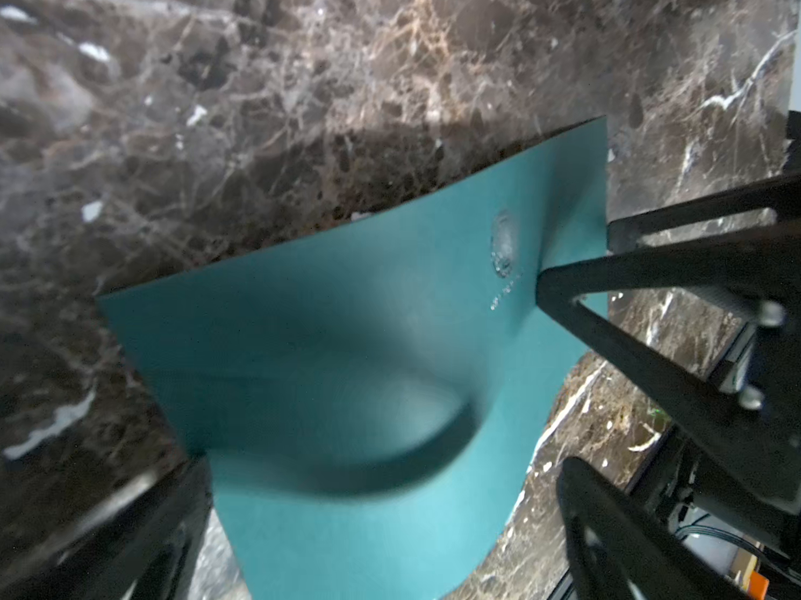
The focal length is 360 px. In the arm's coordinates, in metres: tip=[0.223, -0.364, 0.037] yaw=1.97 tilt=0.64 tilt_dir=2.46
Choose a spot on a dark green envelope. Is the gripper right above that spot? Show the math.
Dark green envelope: pixel (359, 368)
Going straight down, the gripper lands at: (329, 422)
Error right in the picture ≈ 0.008 m
Error up in the picture ≈ 0.017 m
Picture right, in the arm's axes = (cos(yaw), sin(yaw)) = (cos(1.97), sin(1.97)) = (-0.389, 0.921)
Picture up, in the arm's axes = (-sin(yaw), cos(yaw)) = (-0.921, -0.389)
Move = error right × picture right + error up × picture up = 0.008 × (-0.389, 0.921) + 0.017 × (-0.921, -0.389) = (-0.019, 0.001) m
New position = tip + move = (0.223, -0.364) + (-0.019, 0.001) = (0.204, -0.363) m
Distance to move = √((-0.019)² + 0.001²) = 0.019 m
Lined up (within 0.02 m)? 0.019 < 0.02, so yes
